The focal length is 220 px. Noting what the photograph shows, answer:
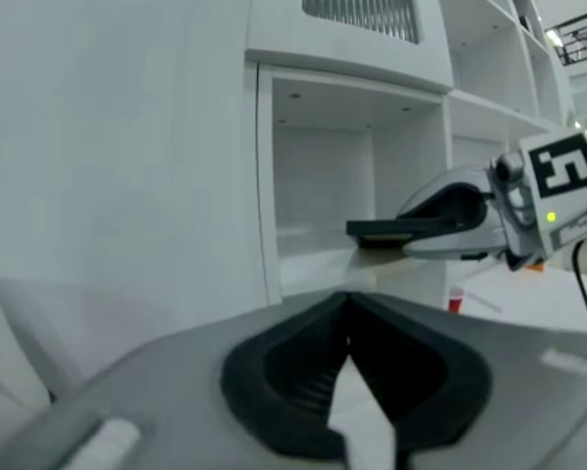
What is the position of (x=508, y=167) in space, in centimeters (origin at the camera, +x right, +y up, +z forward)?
(18.3, 5.0, 12.7)

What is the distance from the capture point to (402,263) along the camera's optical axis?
12.36 inches

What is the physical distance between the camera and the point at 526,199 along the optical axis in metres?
0.12

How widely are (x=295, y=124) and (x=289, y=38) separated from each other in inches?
9.87

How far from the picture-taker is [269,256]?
278 millimetres

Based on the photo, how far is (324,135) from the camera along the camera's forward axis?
0.49m

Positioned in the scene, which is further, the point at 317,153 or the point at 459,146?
the point at 459,146

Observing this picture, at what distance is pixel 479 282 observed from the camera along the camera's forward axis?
0.64m

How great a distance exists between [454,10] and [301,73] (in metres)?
0.61

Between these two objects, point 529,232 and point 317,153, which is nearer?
point 529,232

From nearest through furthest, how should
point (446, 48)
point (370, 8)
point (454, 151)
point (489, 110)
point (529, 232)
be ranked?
1. point (529, 232)
2. point (370, 8)
3. point (446, 48)
4. point (489, 110)
5. point (454, 151)

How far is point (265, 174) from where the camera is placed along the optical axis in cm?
25.4

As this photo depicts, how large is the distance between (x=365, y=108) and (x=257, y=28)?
0.734 ft

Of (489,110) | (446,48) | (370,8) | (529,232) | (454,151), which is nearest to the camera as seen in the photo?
(529,232)

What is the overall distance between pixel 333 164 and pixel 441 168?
261 mm

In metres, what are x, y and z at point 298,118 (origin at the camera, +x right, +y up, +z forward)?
(0.004, 0.226, 0.393)

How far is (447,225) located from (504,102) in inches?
26.49

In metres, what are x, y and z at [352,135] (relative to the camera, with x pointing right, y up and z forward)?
(0.145, 0.251, 0.500)

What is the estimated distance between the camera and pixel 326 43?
19.9cm

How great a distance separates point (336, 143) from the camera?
0.50 metres

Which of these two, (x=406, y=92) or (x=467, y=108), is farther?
(x=467, y=108)

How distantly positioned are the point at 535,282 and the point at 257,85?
1.02 m

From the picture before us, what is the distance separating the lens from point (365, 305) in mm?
97
